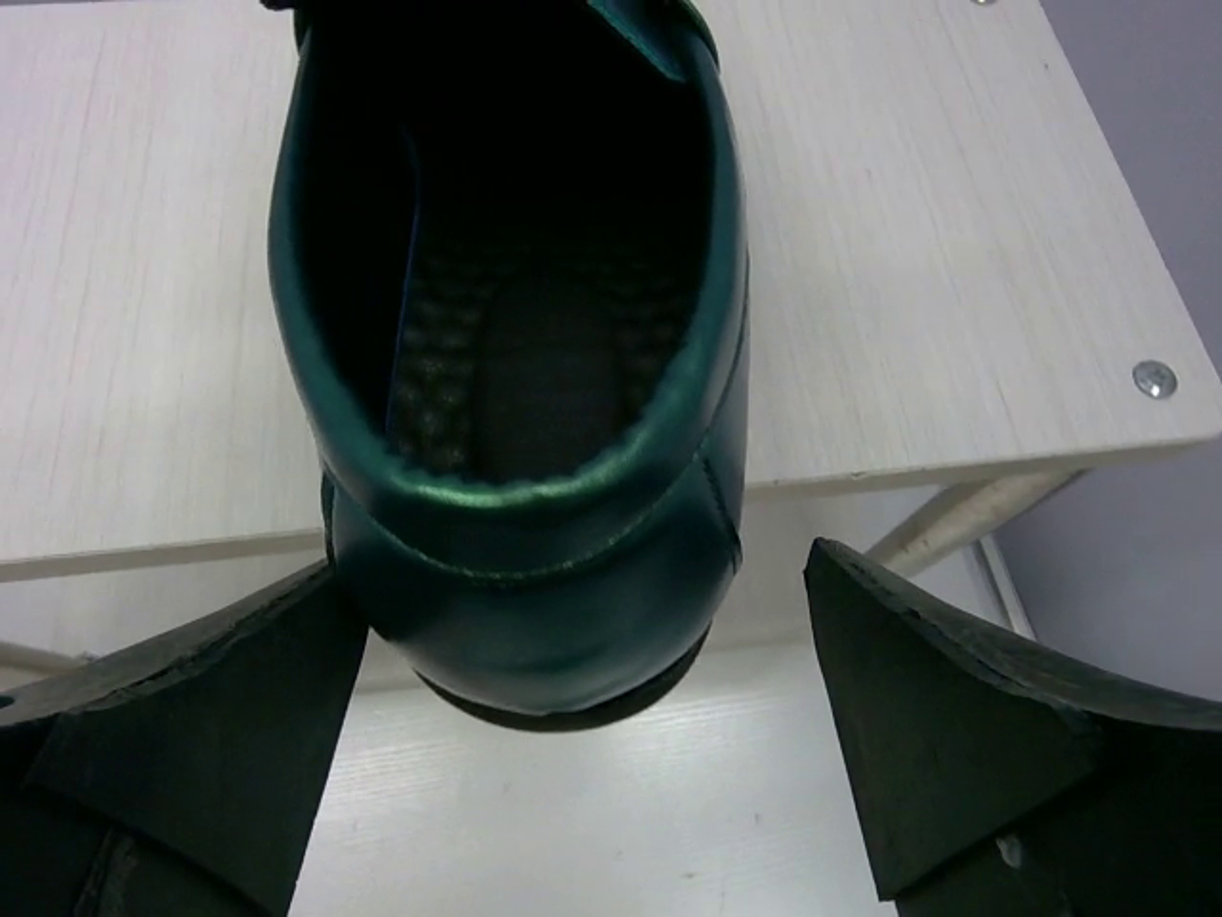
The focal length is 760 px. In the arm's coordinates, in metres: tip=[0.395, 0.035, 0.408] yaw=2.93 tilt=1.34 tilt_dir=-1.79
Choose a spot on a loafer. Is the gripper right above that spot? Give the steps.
Loafer: at (562, 553)
Going straight down, the gripper lands at: (596, 754)
Offset right in the picture ≈ -0.002 m
Offset up in the picture ≈ -0.018 m, ignoring height (the point only appears above the landing spot because of the viewpoint)
Picture right, in the arm's axes = (cos(yaw), sin(yaw)) = (cos(2.93), sin(2.93)) = (-0.978, 0.210)
Picture up, in the arm's axes = (-sin(yaw), cos(yaw)) = (-0.210, -0.978)
Move = offset right × picture right + offset up × picture up = -0.002 × (-0.978, 0.210) + (-0.018) × (-0.210, -0.978) = (0.006, 0.017) m
Goal = tip + move = (0.395, 0.035) + (0.006, 0.017) = (0.401, 0.052) m
Distance to move = √(0.006² + 0.017²) = 0.018 m
Lined up (within 0.02 m)? 0.018 < 0.02, so yes
